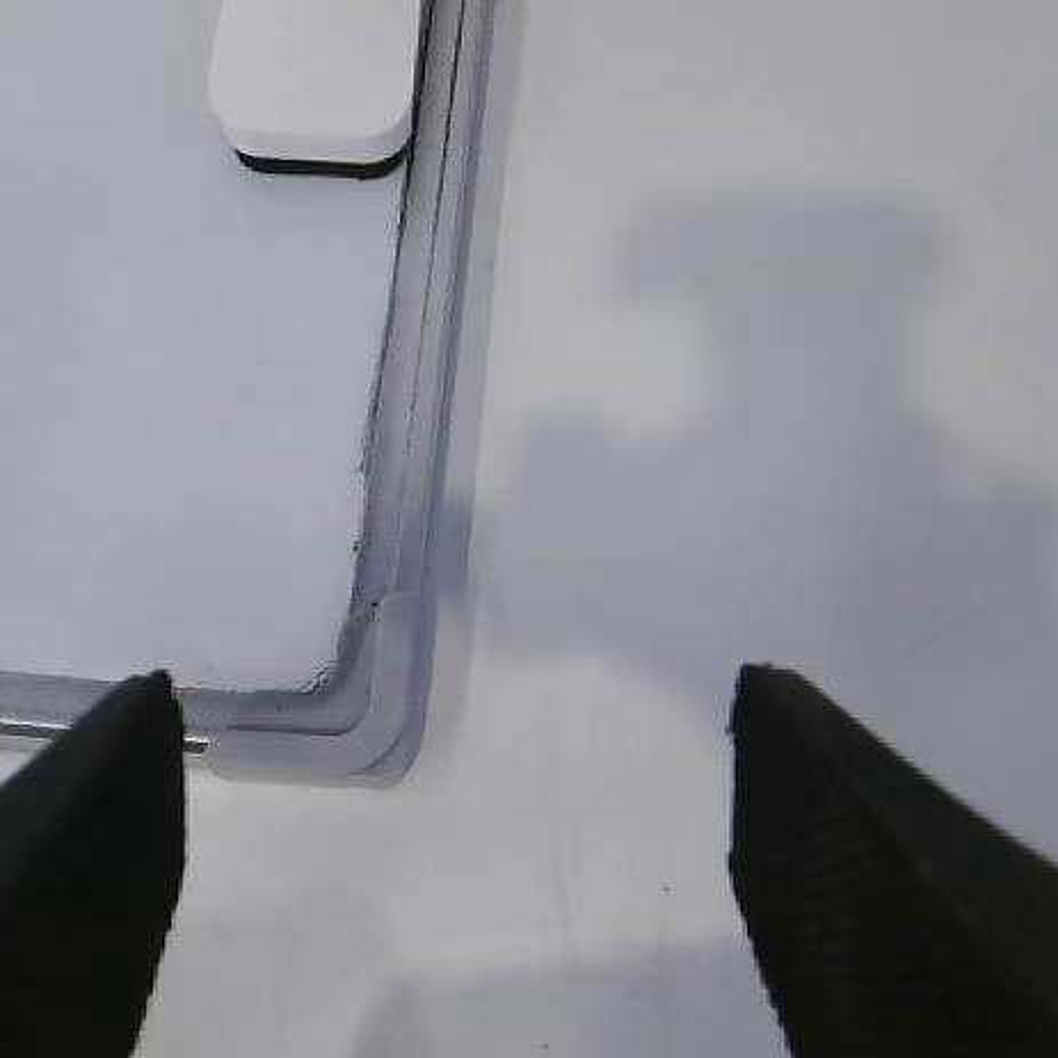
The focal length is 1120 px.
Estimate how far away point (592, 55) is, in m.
0.387
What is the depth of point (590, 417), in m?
0.331
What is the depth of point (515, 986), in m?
0.270
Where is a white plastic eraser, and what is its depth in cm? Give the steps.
Location: (311, 78)
Edges: (211, 84), (414, 84)
Apparent size = 414 − 211 = 203 px
Real size ≈ 6.1 cm
Distance from the camera = focal length × real size ÷ apparent size = 1120 × 6.1 ÷ 203 = 33.7 cm
